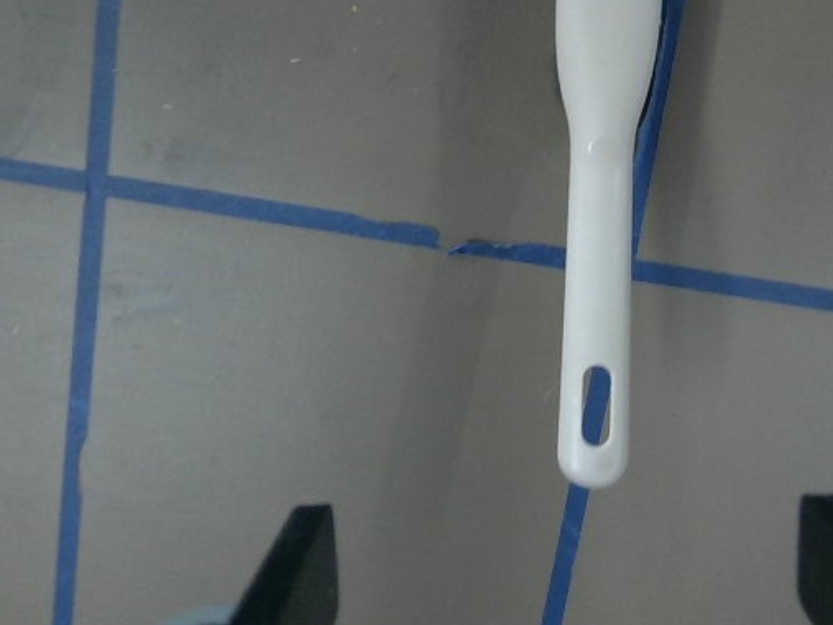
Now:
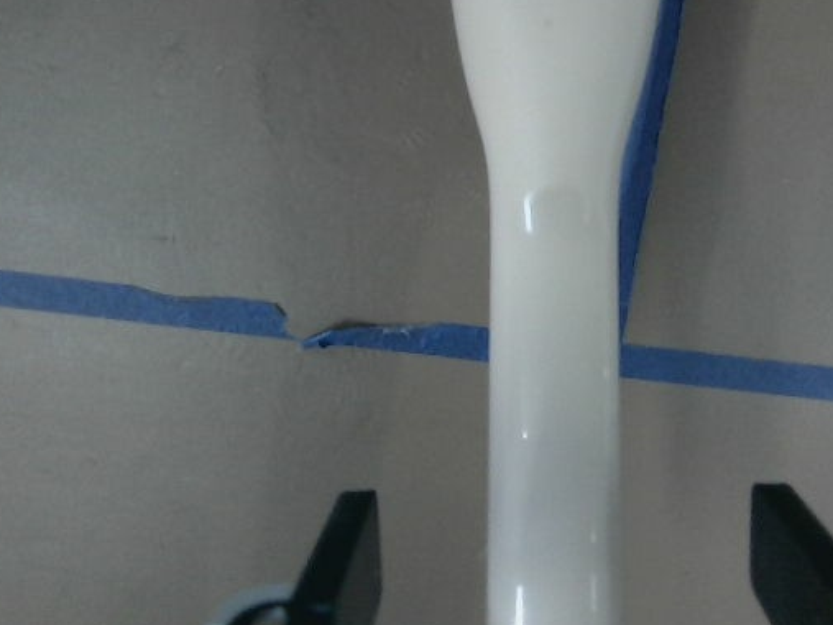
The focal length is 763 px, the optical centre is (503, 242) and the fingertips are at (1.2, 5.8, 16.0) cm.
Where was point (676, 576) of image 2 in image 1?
[666, 415]
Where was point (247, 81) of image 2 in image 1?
[431, 98]
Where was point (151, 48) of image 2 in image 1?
[380, 78]
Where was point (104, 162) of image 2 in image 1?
[348, 142]
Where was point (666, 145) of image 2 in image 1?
[662, 140]
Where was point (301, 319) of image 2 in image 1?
[448, 237]
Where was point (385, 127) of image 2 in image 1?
[504, 125]
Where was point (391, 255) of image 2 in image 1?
[503, 200]
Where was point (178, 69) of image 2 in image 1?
[394, 90]
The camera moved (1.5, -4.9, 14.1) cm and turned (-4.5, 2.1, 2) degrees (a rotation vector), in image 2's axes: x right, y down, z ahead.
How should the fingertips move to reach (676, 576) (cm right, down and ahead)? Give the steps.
In image 1: (666, 415)
Lens distortion: small
Without the rotation = (666, 415) rotated by (4.5, -2.1, -2) degrees = (640, 347)
Parallax in y = 347 − 576 = -229 px
Pixels from centre = 347 − 242 = 105 px
Depth = (focal length × move down − pixels from centre × move ahead) ÷ parallax = (763 × (-4.9) − 105 × 14.1) ÷ (-229) = (-3738.7 − 1480.5) ÷ (-229) = -5219.2 ÷ (-229) = 22.8 cm
Right of the camera = (x − centre x) × depth ÷ focal length = (676 − 503) × 22.8 ÷ 763 = 5.2 cm
Down from the camera = (y − centre y) × depth ÷ focal length = (576 − 242) × 22.8 ÷ 763 = 10.0 cm
From the fingertips = (right, down, depth) − fingertips = (5.2, 10.0, 22.8) − (1.2, 5.8, 16.0) = (4.0, 4.2, 6.8) cm
Between the fingers? no
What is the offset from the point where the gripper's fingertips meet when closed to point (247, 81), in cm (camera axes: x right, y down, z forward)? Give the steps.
In image 1: (431, 98)
Lens distortion: small
Without the rotation = (431, 98) rotated by (4.5, -2.1, -2) degrees = (395, 37)
Parallax in x = 395 − 247 = 148 px
Pixels from centre = 395 − 503 = -108 px
Depth = (focal length × move right − pixels from centre × move ahead) ÷ parallax = (763 × 1.5 − (-108) × 14.1) ÷ 148 = (1144.5 − (-1522.8)) ÷ 148 = 2667.3 ÷ 148 = 18.0 cm
Right of the camera = (x − centre x) × depth ÷ focal length = (247 − 503) × 18.0 ÷ 763 = -6.0 cm
Down from the camera = (y − centre y) × depth ÷ focal length = (81 − 242) × 18.0 ÷ 763 = -3.8 cm
From the fingertips = (right, down, depth) − fingertips = (-6.0, -3.8, 18.0) − (1.2, 5.8, 16.0) = (-7.2, -9.6, 2.0) cm
Between the fingers? no
